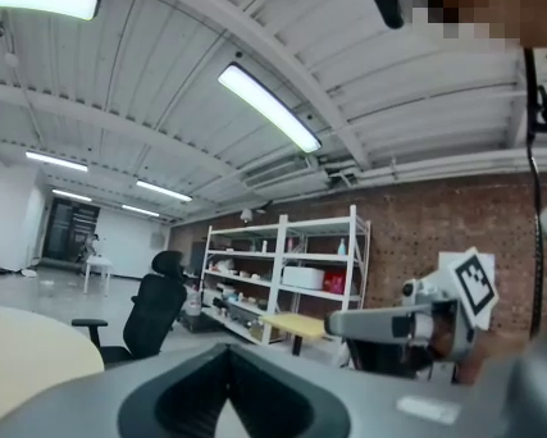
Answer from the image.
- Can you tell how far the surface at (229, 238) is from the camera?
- 404.3 centimetres
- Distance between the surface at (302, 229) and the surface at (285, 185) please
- 74.2 centimetres
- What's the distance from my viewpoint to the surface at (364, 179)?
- 239.6 centimetres
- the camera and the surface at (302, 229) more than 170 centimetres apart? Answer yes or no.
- Yes
